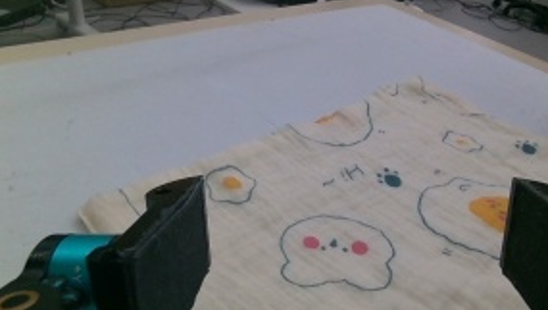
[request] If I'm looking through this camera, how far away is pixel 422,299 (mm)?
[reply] Approximately 177 mm
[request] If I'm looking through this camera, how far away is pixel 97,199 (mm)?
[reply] Approximately 210 mm
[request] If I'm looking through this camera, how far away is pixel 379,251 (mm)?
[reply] Approximately 199 mm
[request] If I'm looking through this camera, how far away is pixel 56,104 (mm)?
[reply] Approximately 276 mm
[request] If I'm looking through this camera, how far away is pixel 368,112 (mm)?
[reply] Approximately 311 mm
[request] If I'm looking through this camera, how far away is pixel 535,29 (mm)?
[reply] Approximately 2896 mm
